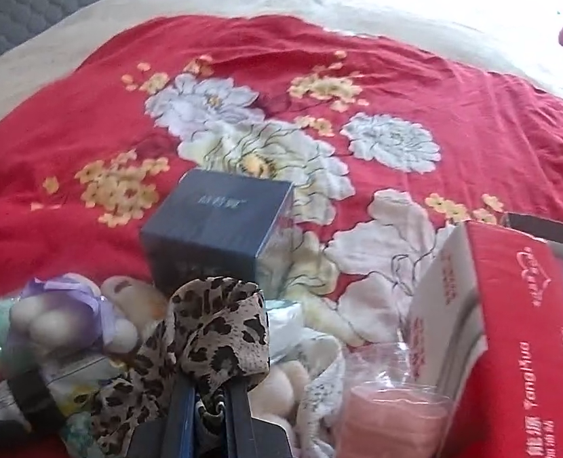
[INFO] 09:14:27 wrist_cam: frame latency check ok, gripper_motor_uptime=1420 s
### Which one is closer up, the red carton at pixel <513, 357> or pixel <130, 195>?
The red carton at pixel <513, 357> is closer to the camera.

### How far away from the viewer does the dark box at pixel <222, 229> sit?
I'd estimate 23.6 centimeters.

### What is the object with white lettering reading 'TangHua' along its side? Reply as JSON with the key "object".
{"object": "box"}

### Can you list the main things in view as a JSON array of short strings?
["floral bedding", "dark box", "red and white box", "leopard-print fabric", "soft toy with a purple ribbon", "pink item in clear plastic"]

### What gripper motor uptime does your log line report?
1420 s

### Are the camera and pixel <191, 34> less than 30 centimeters apart?
No

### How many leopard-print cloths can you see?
Just one

